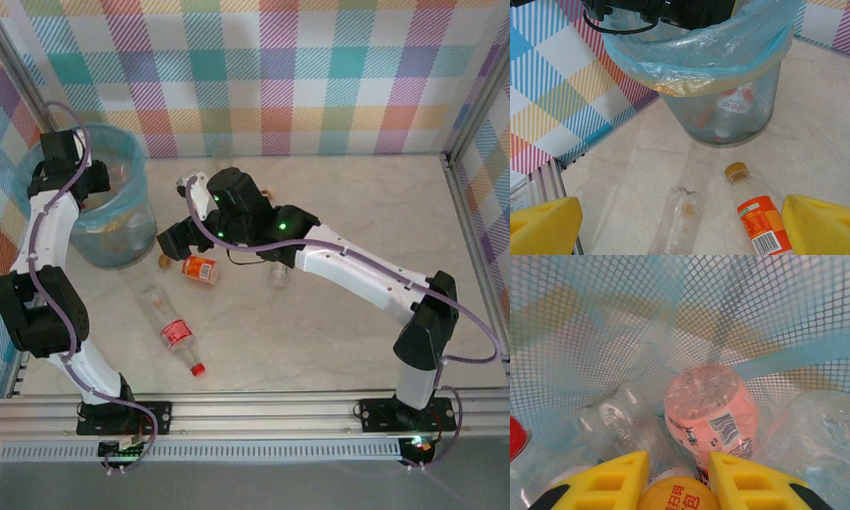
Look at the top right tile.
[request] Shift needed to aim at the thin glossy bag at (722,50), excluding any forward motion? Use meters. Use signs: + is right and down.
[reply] 0.045, -0.049
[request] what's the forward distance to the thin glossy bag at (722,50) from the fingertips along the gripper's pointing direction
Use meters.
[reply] 0.163
